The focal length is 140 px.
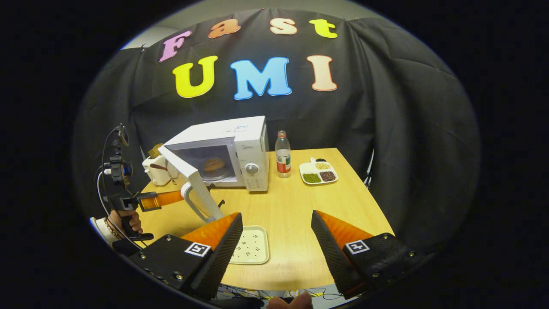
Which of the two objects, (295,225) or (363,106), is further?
(363,106)

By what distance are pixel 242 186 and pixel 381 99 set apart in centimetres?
88.8

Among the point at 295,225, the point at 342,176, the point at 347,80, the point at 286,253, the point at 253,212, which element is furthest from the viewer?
the point at 347,80

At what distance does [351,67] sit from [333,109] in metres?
0.373

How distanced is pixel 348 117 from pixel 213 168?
32.17 inches

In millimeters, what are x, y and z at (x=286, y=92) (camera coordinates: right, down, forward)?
(64, -422, 698)

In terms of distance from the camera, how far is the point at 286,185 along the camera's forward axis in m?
0.538

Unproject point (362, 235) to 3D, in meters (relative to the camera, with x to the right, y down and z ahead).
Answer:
(0.070, 0.071, 0.077)

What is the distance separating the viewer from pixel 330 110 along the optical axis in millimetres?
733

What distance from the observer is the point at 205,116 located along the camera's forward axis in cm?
73.8

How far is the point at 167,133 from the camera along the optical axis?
0.749 metres

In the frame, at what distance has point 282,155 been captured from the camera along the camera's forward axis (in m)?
0.531

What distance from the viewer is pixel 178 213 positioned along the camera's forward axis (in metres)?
0.395

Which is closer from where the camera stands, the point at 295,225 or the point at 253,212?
the point at 295,225

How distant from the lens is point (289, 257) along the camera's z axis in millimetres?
266

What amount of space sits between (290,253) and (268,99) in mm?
799

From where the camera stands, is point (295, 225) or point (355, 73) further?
point (355, 73)

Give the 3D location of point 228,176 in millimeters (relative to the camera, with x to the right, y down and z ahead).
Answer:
(-196, 87, 543)

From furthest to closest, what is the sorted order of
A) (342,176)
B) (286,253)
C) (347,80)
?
(347,80), (342,176), (286,253)

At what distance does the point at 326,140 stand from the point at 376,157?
1.129 feet

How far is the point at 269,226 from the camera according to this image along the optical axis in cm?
36.9

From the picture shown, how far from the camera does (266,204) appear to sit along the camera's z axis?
1.505 feet

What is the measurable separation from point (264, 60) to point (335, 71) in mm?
427
